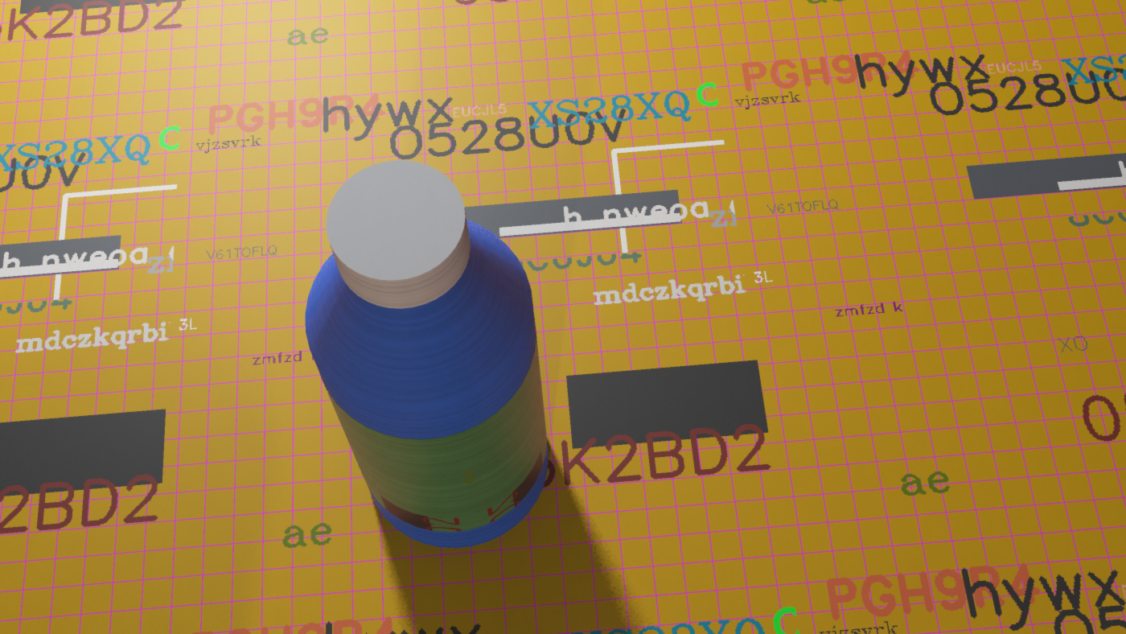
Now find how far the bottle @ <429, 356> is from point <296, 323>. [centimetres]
14.4cm
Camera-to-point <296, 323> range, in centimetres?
46.4cm
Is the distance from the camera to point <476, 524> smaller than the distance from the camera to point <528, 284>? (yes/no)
no
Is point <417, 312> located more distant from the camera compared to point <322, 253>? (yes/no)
no
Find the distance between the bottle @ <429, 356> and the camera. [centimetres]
33.1cm
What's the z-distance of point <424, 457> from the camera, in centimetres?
36.4cm
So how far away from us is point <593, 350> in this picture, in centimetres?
45.7cm
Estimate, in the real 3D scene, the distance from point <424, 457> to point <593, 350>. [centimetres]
10.6cm
